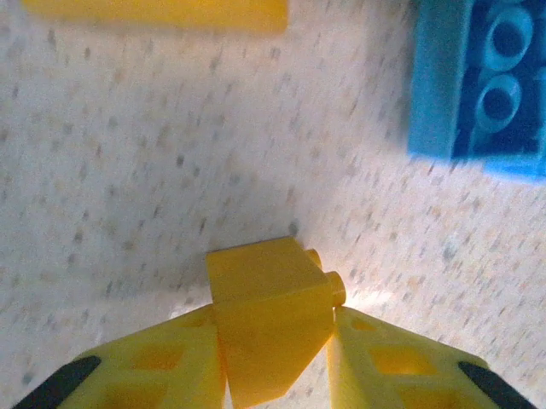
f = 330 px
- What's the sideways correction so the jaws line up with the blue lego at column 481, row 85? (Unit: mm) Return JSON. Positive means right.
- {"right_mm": 53}
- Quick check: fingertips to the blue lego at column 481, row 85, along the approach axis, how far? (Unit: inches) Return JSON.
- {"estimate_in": 1.0}
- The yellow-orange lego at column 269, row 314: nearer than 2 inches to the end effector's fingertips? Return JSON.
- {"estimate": true}
